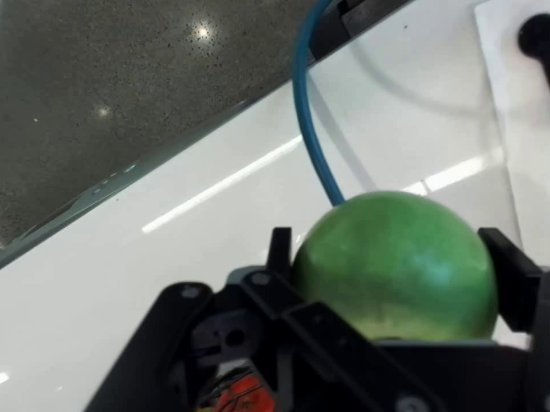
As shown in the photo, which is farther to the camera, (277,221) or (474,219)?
(277,221)

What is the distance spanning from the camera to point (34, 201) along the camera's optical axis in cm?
160.7

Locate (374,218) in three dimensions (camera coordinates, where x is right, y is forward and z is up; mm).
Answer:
(32, 135, -4)

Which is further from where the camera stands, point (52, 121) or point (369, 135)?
point (52, 121)

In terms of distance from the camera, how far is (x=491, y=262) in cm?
13.1

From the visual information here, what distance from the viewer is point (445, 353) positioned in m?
0.091

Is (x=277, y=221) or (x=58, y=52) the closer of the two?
(x=277, y=221)

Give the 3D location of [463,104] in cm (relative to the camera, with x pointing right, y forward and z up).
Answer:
(10.9, 23.7, 5.9)

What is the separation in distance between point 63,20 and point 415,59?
4.269ft

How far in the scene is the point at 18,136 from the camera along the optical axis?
1.481 metres

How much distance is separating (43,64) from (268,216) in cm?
129.9

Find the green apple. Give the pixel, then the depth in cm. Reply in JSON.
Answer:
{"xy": [393, 268], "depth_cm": 12.2}

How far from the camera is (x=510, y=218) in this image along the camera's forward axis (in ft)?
0.844

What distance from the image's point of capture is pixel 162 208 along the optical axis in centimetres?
34.4

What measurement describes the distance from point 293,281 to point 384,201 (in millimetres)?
41

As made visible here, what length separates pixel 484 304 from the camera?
122 mm

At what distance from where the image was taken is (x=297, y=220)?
1.024 feet
